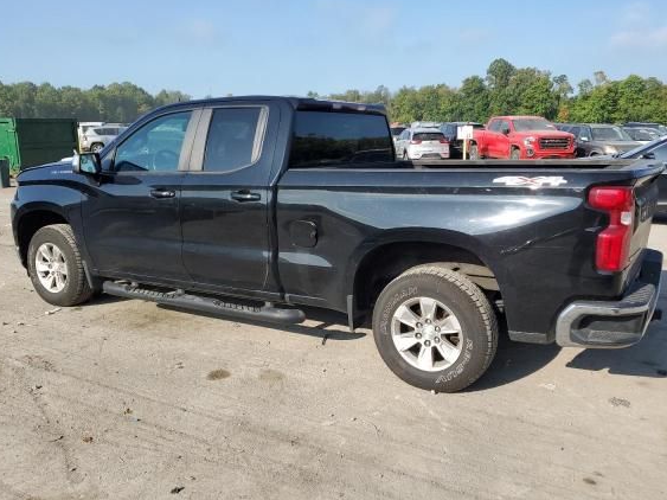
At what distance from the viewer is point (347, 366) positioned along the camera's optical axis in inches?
168

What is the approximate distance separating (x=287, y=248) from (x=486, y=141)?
19.1 m

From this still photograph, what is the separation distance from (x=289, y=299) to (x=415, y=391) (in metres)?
1.15

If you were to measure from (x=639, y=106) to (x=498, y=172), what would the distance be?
50.0 meters

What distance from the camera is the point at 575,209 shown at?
3158 mm

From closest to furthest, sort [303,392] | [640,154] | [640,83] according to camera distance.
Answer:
[303,392], [640,154], [640,83]

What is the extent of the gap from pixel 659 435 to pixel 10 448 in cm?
363

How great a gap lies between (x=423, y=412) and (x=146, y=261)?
2.69m

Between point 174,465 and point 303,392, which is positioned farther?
point 303,392

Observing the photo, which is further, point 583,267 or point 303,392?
point 303,392

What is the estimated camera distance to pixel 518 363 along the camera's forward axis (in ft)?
14.0

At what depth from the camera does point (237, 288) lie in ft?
14.9

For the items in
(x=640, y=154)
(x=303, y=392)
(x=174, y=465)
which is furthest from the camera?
(x=640, y=154)

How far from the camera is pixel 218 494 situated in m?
2.80

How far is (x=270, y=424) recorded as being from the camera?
11.3 ft

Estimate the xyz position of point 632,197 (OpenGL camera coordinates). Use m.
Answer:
(1.63, 0.29, -3.15)

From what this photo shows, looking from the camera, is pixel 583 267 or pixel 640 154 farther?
pixel 640 154

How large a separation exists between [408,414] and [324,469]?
0.76 meters

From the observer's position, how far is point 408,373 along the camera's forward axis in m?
3.84

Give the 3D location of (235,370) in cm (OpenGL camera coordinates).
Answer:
(-71, -87, -422)

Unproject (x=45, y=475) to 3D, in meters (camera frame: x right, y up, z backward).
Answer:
(-1.46, -1.14, -2.98)

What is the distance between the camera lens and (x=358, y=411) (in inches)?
142

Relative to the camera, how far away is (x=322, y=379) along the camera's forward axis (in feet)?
13.3
